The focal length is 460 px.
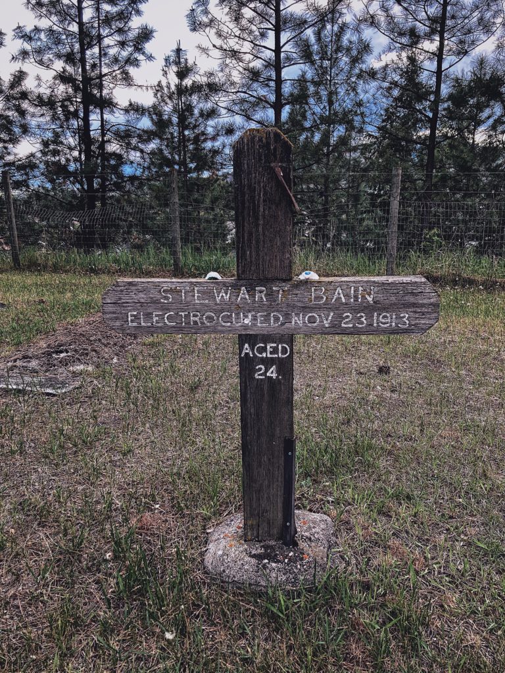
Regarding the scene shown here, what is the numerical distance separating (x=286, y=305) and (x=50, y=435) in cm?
203

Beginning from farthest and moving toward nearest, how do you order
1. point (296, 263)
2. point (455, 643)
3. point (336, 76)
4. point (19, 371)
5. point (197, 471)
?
point (336, 76) → point (296, 263) → point (19, 371) → point (197, 471) → point (455, 643)

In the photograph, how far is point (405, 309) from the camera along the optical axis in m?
1.71

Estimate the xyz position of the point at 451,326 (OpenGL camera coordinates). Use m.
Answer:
(2.41, 0.12, -5.52)

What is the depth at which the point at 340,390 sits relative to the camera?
380 cm

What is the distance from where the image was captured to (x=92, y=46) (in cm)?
1238

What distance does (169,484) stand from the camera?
8.27 feet

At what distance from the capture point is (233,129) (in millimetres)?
12430

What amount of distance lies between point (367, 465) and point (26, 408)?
2425 mm

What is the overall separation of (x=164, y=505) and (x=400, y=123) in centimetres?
1202

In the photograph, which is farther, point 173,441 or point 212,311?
point 173,441

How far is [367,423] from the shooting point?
3180 millimetres

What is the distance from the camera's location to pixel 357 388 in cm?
381

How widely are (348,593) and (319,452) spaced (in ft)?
3.51

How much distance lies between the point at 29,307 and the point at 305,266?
470 centimetres

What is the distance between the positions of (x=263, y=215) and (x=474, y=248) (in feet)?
28.1

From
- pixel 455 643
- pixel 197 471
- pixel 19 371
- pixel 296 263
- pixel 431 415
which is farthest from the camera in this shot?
pixel 296 263

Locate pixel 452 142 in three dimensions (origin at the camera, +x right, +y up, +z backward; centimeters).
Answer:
(538, 522, -1223)

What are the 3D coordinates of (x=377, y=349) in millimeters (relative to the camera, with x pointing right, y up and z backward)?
(1322, -143, -4828)

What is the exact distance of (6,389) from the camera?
11.9 feet

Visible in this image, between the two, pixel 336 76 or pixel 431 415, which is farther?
pixel 336 76

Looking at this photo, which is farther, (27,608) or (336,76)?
(336,76)

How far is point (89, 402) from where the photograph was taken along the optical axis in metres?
3.48
